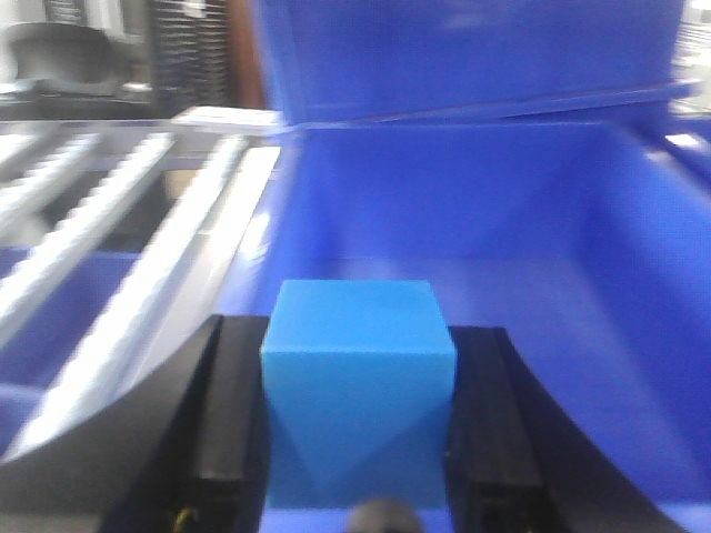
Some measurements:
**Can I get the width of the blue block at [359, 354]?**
about 3.4 cm

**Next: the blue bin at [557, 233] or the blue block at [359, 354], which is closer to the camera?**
the blue block

